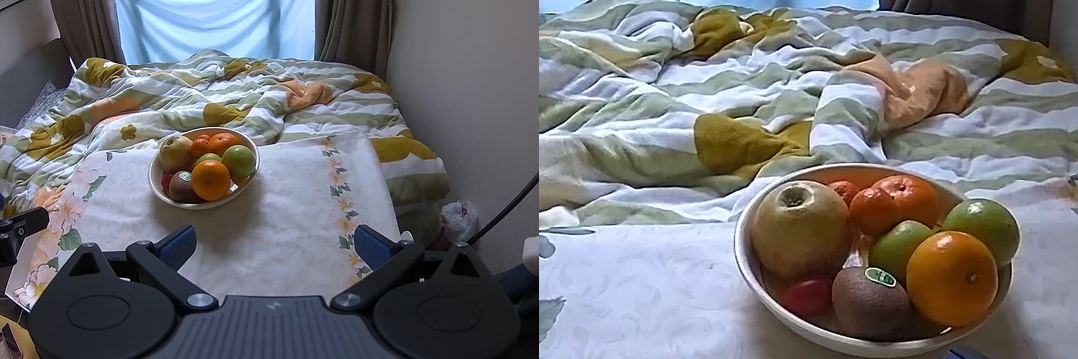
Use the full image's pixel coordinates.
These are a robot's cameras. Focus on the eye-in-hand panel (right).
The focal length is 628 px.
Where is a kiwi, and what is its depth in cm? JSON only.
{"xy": [870, 301], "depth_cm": 36.6}
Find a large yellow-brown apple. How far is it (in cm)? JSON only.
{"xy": [801, 229], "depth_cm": 41.2}
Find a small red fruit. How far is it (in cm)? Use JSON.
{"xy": [806, 294], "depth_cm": 40.3}
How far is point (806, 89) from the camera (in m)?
1.050
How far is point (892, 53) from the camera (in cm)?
122.8
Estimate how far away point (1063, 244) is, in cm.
47.7
